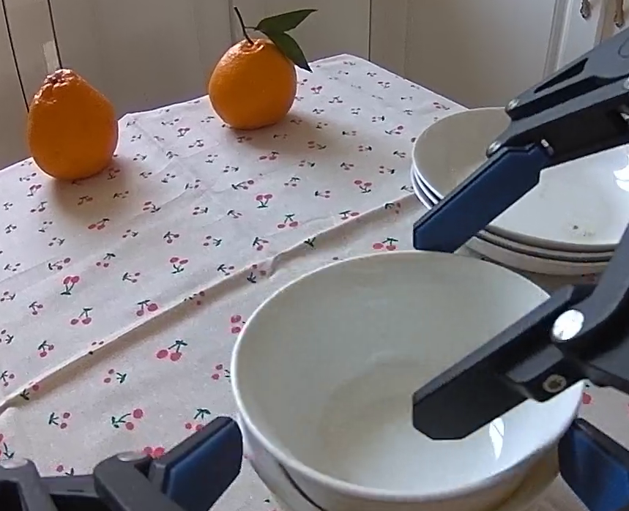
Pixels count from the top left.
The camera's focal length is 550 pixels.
From where the picture was taken, the point at (365, 497) is about 12 centimeters away.
From where the picture was taken, the point at (443, 34) is about 113 centimeters away.
From where the picture was taken, the point at (308, 233) is about 37 centimeters away.
From where the picture was taken, the point at (593, 463) is about 11 centimeters away.
From where the picture was taken, the point at (305, 145) is about 47 centimeters away.
From where the picture was taken, the point at (344, 291) is about 20 centimeters away.
